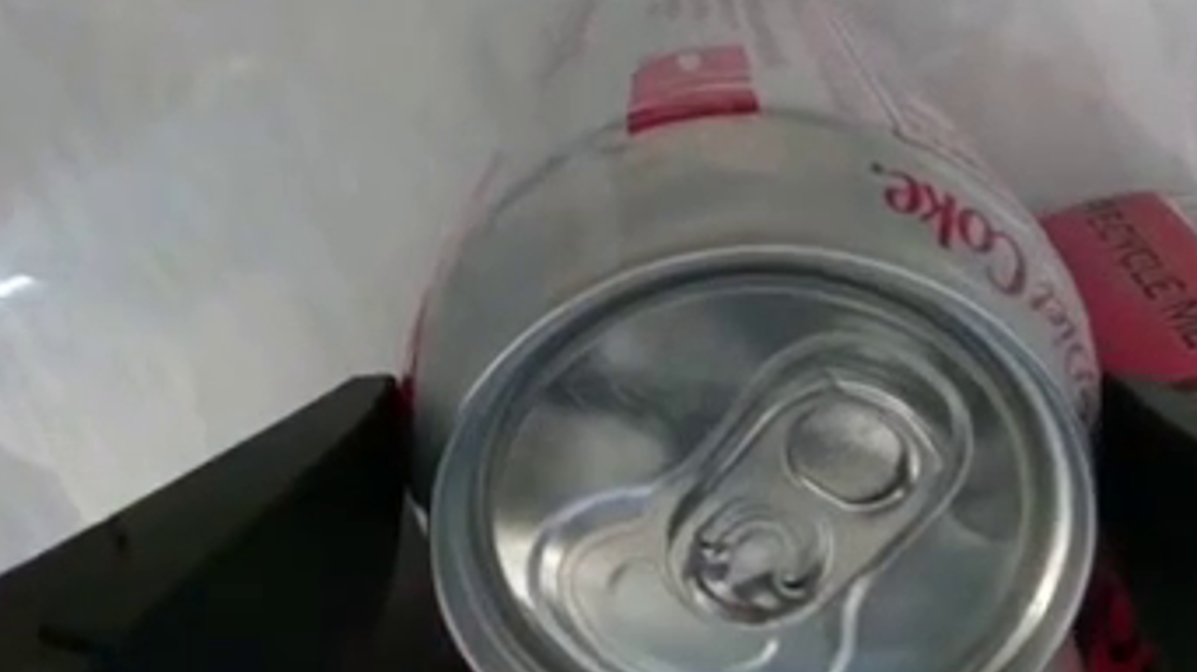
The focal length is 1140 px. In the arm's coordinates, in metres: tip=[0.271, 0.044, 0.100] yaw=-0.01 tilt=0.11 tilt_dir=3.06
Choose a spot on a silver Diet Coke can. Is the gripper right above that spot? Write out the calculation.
Silver Diet Coke can: pixel (757, 498)
Where the gripper would land: (750, 443)
Error right in the picture ≈ 0.000 m
Error up in the picture ≈ 0.004 m
Picture right, in the arm's axes = (cos(yaw), sin(yaw)) = (cos(-0.01), sin(-0.01)) = (1.000, -0.010)
Picture up, in the arm's axes = (-sin(yaw), cos(yaw)) = (0.010, 1.000)
Move = error right * picture right + error up * picture up = 0.000 * (1.000, -0.010) + 0.004 * (0.010, 1.000) = (0.000, 0.004) m
Goal = tip + move = (0.271, 0.044) + (0.000, 0.004) = (0.271, 0.048) m
Length of the move = sqrt(0.000^2 + 0.004^2) = 0.004 m
Lined up (within 0.02 m)? 0.004 < 0.02, so yes
